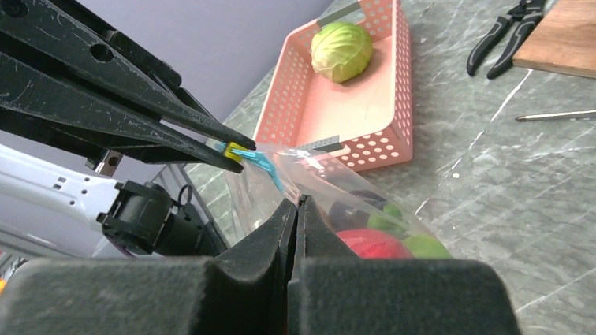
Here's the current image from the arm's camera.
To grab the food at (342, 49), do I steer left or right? right
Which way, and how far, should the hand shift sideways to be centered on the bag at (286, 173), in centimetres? left 0.7
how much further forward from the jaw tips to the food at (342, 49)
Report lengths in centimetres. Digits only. 37.3
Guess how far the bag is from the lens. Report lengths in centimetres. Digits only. 16.7
